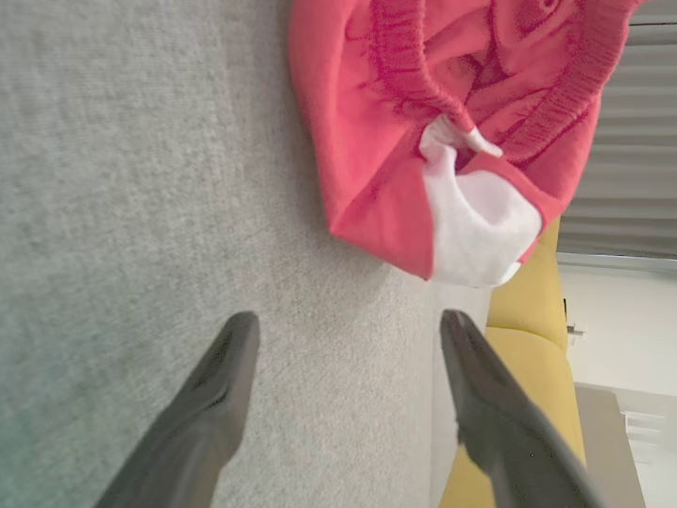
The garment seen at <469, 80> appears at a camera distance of 0.19 m.
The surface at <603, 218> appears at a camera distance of 3.34 m.
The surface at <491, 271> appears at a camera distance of 0.16 m.
